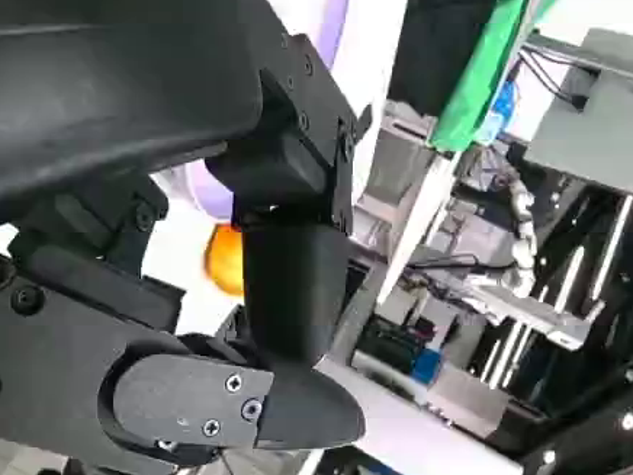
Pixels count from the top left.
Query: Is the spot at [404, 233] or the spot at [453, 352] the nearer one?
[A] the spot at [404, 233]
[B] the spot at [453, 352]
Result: A
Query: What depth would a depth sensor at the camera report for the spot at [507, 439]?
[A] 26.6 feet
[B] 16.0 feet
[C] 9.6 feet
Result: B
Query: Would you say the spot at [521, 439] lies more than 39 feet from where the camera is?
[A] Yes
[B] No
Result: B
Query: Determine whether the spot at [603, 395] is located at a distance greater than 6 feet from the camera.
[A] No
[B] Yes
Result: B
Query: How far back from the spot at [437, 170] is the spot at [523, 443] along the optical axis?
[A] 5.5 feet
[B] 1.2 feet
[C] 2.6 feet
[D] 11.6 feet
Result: D
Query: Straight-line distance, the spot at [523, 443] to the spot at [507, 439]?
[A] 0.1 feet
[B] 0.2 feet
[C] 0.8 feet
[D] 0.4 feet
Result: D
